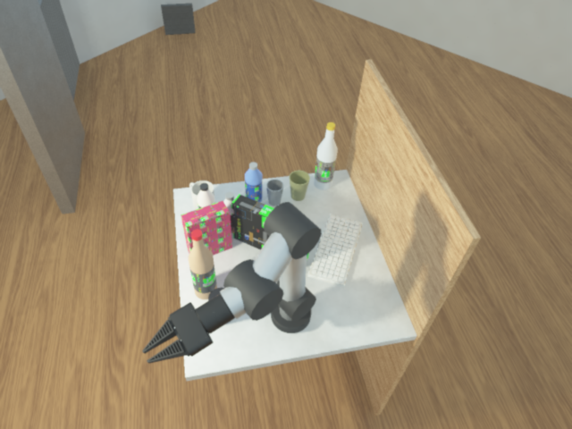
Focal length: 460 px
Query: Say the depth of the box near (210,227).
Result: 5.0 feet, roughly.
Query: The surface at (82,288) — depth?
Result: Approximately 7.8 feet.
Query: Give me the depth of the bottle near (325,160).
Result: Looks like 5.8 feet.
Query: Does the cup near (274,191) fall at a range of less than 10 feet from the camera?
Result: yes
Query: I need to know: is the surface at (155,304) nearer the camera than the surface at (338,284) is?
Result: no
